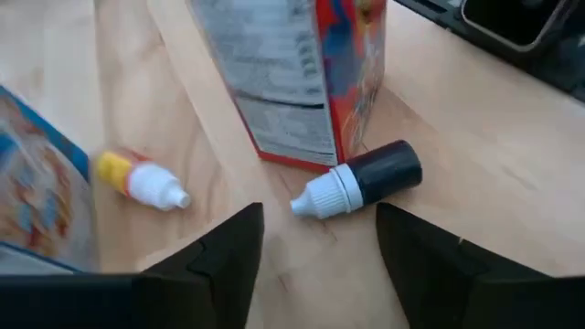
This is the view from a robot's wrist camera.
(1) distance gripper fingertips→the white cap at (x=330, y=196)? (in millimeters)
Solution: 14 mm
